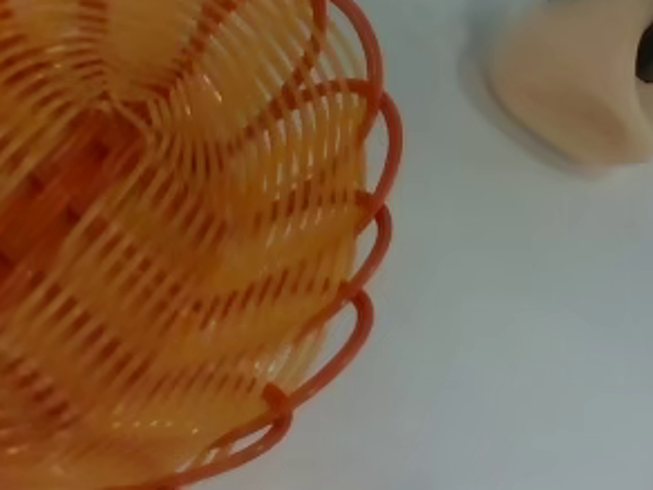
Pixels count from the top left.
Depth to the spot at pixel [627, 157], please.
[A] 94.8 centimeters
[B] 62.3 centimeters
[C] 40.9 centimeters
[C] 40.9 centimeters
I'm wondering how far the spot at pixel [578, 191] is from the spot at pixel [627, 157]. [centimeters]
1.7 centimeters.
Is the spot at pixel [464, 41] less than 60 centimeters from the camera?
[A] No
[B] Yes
[B] Yes
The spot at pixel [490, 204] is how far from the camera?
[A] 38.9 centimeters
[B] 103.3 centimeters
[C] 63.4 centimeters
[A] 38.9 centimeters
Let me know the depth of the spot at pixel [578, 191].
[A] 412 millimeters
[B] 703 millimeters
[A] 412 millimeters
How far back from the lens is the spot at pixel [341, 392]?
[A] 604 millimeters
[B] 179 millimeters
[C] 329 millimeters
[C] 329 millimeters
